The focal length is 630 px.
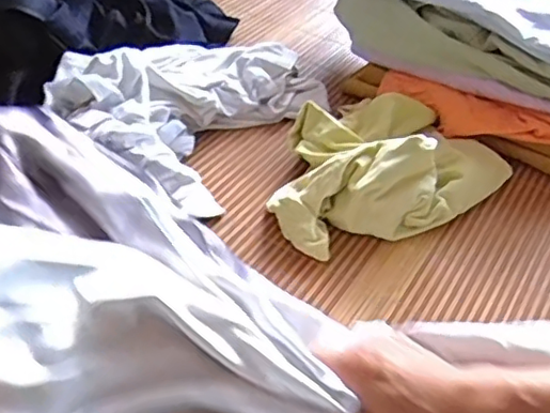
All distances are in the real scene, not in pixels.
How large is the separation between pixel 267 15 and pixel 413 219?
17.19 inches

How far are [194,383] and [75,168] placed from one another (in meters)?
0.194

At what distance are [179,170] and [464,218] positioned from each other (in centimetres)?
26.0

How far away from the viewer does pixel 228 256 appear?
46.8 cm

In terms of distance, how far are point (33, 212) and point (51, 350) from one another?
113 millimetres

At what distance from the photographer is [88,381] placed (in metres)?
0.387

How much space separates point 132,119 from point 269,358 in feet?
1.031

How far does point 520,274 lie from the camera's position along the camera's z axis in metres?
0.520

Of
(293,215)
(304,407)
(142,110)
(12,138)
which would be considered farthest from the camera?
(142,110)

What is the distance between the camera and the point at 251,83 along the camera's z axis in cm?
68.5

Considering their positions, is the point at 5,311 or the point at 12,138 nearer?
the point at 5,311

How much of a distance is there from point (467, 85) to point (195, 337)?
1.308 ft

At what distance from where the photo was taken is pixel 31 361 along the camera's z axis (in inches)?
15.50

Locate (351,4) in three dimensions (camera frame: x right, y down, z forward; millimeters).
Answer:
(88, -232, 715)

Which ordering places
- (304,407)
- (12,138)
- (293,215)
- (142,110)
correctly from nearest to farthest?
1. (304,407)
2. (12,138)
3. (293,215)
4. (142,110)

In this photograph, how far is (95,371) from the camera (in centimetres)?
39.0

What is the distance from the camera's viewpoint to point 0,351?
39.4cm

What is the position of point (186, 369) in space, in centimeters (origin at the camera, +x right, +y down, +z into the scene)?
(-5.1, 9.6, 39.7)

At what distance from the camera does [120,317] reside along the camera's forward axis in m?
0.404

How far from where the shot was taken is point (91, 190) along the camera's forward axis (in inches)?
18.99

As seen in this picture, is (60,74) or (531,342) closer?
(531,342)

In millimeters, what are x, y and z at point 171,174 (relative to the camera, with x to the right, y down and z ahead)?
(-89, -29, 579)

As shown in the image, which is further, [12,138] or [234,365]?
[12,138]
